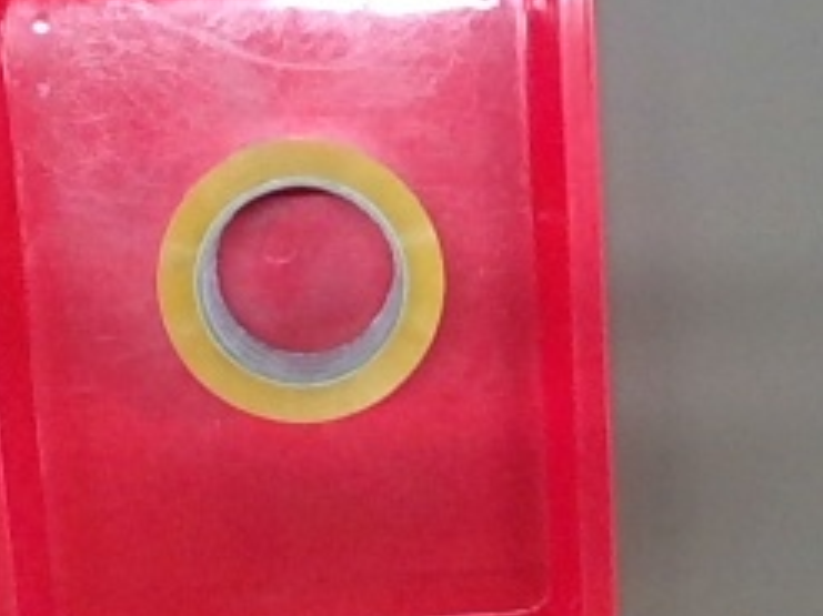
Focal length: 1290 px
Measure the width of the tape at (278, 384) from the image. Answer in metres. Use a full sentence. In reality, the tape at (278, 384) is 0.112 m wide.
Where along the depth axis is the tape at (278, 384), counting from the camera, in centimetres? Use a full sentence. Measured from the camera, the tape at (278, 384) is 51.0 cm away.
